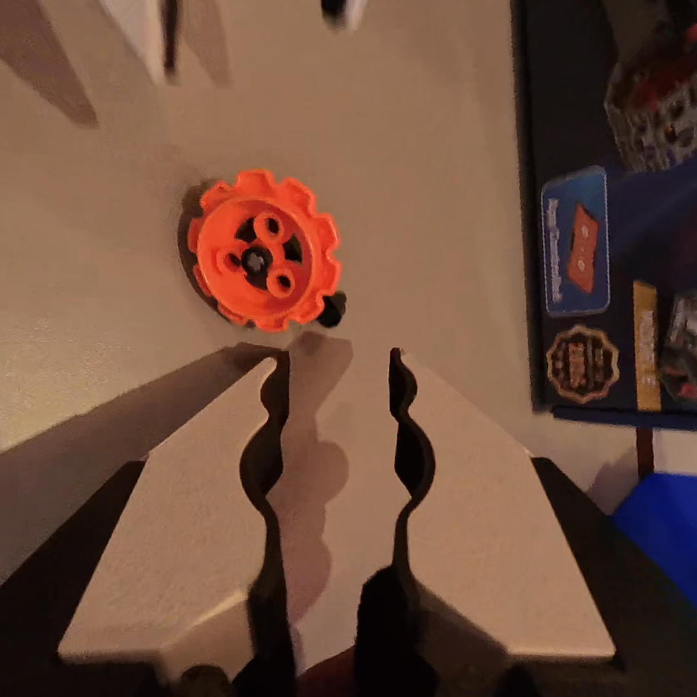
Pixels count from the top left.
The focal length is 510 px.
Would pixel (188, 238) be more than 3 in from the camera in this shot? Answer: yes
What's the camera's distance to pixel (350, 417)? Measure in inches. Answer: Pixel (350, 417) sits about 6.7 in away.
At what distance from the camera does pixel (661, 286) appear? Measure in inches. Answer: Somewhere near 7.4 in.
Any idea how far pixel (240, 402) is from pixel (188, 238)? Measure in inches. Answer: Straight line: 2.2 in.
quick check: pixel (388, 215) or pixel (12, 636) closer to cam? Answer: Should be pixel (12, 636).
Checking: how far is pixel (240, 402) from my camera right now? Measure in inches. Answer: Roughly 4.3 in from the viewpoint.
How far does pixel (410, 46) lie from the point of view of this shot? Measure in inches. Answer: Pixel (410, 46) sits about 7.6 in away.
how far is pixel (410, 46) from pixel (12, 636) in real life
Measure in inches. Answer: Looks like 8.0 in.
